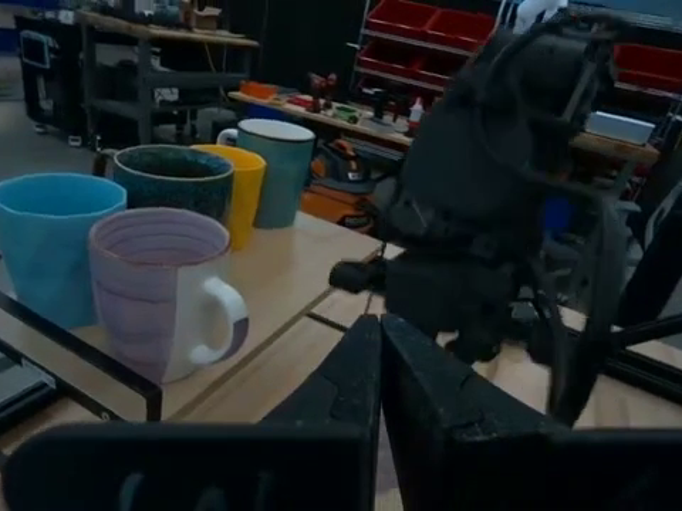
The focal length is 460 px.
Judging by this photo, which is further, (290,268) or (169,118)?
(169,118)

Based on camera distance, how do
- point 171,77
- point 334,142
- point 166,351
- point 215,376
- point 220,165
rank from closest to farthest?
point 166,351, point 215,376, point 220,165, point 334,142, point 171,77

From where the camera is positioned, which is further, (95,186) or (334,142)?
(334,142)

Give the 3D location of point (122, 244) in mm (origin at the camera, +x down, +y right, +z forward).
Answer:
(-7, -148, 313)

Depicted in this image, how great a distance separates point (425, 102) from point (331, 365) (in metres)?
3.516

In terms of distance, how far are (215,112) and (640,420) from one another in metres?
4.007

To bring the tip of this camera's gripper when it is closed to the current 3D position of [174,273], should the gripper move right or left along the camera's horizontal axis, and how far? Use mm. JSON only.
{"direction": "left", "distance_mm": 107}

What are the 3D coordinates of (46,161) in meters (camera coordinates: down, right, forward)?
(-0.699, -2.184, 3.395)

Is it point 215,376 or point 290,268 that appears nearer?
point 215,376

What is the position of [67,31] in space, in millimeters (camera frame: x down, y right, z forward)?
(-1748, -2138, 3584)

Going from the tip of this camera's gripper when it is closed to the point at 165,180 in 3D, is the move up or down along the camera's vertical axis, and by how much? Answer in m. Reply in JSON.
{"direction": "up", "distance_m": 0.078}

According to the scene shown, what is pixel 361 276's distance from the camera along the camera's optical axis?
1.125 ft

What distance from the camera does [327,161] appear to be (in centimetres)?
283.7

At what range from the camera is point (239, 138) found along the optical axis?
0.545 metres

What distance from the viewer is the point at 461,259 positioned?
0.273 m

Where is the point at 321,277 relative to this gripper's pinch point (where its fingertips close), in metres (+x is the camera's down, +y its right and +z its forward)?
(0.004, -0.032, 0.392)

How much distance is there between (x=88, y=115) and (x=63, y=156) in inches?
16.01

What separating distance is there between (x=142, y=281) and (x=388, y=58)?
13.866 feet

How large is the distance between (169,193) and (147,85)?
368.9cm

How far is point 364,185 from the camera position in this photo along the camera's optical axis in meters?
2.823

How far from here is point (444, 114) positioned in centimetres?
25.4

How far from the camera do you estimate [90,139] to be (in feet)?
12.423

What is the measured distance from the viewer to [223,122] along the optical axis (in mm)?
3355

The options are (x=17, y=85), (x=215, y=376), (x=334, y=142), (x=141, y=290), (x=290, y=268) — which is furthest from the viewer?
(x=17, y=85)

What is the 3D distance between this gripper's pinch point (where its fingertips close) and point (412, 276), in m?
0.172

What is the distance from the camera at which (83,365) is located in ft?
1.044

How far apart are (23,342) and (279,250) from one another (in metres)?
0.271
